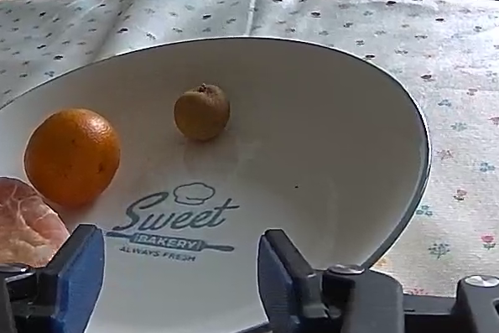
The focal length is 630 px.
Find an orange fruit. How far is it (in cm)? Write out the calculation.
Pixel: (73, 156)
Endpoints: (38, 127), (108, 185)
Apparent size = √((108 - 38)² + (185 - 127)²) = 91 px
Real size ≈ 4.0 cm
Distance from the camera = focal length · real size / apparent size = 630 · 4.0 / 91 = 27.7 cm
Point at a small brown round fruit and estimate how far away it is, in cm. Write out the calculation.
Pixel: (203, 110)
Endpoints: (177, 126), (228, 101)
Apparent size = √((228 - 177)² + (126 - 101)²) = 57 px
Real size ≈ 2.7 cm
Distance from the camera = focal length · real size / apparent size = 630 · 2.7 / 57 = 29.8 cm
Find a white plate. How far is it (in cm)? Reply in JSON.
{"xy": [319, 156], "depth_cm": 26.9}
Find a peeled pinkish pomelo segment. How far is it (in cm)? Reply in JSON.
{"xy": [7, 224], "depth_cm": 23.5}
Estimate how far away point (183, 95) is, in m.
0.30
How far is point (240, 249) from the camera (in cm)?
23.6
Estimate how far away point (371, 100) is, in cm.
26.3
